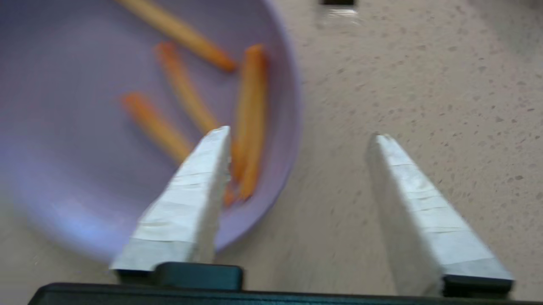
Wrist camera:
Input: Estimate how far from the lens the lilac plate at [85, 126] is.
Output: 7.2 in
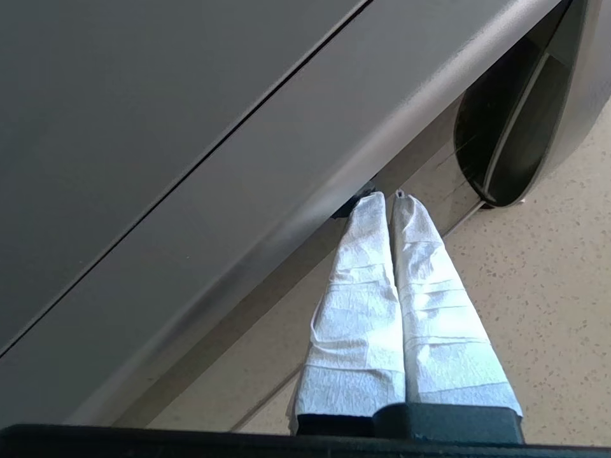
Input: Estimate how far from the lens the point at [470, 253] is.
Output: 13.3 in
